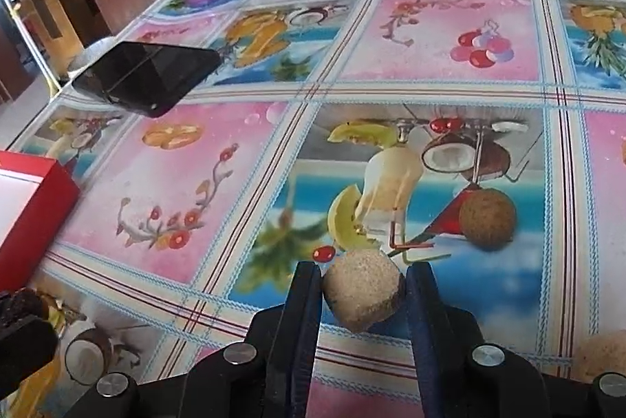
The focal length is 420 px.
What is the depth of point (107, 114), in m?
0.312
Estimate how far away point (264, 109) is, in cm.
25.4
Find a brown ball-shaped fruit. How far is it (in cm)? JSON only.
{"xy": [490, 220], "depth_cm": 14.4}
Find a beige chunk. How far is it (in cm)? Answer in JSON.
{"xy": [360, 281], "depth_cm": 11.8}
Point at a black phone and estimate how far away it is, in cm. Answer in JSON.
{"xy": [134, 76], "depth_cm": 31.8}
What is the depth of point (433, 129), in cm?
21.0
